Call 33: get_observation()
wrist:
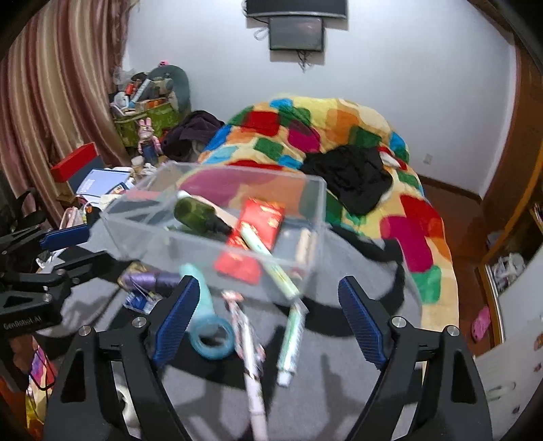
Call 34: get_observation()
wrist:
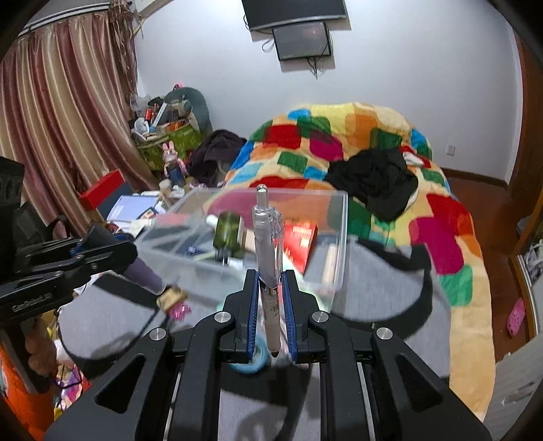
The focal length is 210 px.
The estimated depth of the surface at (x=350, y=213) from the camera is 49.1 centimeters.
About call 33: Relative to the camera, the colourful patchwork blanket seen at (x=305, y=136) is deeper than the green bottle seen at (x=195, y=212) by 48.0 centimeters.
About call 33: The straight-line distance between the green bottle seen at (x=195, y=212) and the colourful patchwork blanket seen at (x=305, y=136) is 63.4 centimeters.
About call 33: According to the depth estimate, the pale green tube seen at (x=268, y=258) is 16.5 centimeters from the camera.
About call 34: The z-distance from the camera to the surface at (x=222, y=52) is 128.4 centimeters.
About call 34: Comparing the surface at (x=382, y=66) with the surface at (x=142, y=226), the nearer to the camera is the surface at (x=142, y=226).
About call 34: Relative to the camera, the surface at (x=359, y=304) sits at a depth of 21.2 centimeters.
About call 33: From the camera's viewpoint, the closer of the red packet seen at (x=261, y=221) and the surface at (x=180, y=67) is the red packet seen at (x=261, y=221).
